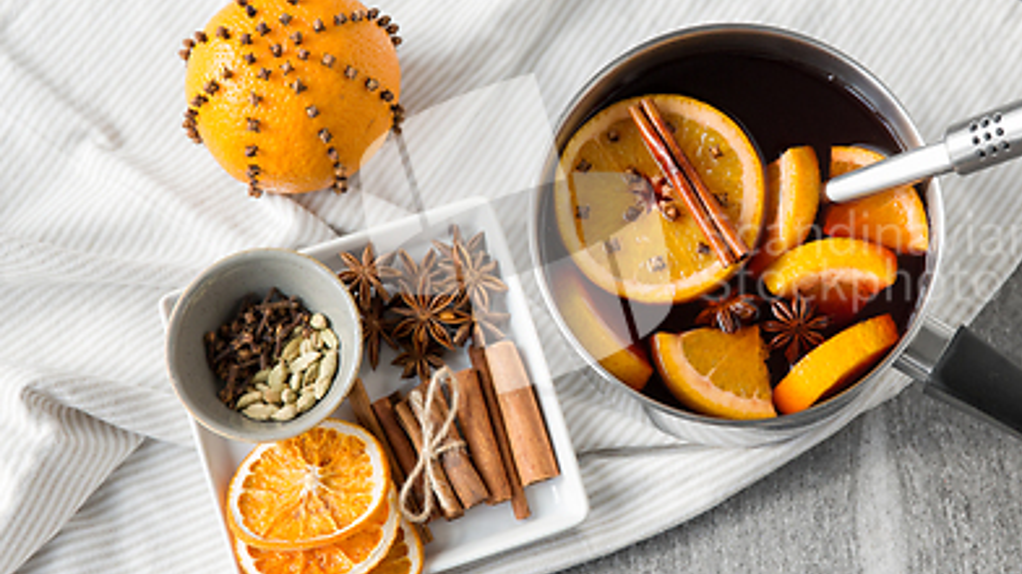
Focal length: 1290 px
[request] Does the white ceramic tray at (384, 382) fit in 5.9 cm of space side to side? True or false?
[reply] False.
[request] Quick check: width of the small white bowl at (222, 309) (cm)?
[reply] Around 7.5 cm.
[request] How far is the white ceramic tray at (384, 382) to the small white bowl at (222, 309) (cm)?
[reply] Around 7.2 cm.
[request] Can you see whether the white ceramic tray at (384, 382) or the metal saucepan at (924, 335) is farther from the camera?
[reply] The white ceramic tray.
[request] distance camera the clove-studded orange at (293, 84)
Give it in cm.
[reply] Around 50.0 cm.
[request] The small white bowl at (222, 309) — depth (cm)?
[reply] Around 52.1 cm.
